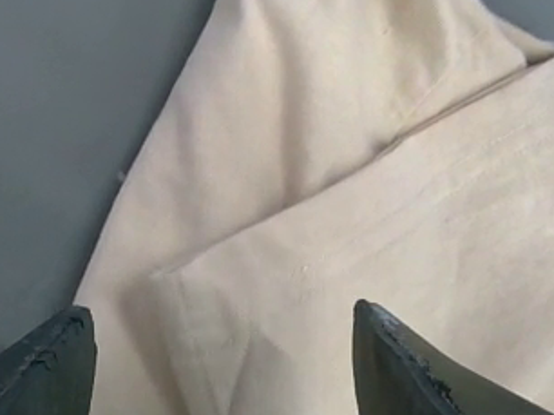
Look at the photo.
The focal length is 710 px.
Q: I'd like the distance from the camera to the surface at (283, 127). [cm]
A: 18.9 centimetres
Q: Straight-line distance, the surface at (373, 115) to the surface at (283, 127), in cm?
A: 3.0 centimetres
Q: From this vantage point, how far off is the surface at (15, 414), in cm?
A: 9.1 centimetres
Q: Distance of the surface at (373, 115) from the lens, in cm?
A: 20.4 centimetres
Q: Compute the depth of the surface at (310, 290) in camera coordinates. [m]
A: 0.179 metres
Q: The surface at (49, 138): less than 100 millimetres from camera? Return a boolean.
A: false
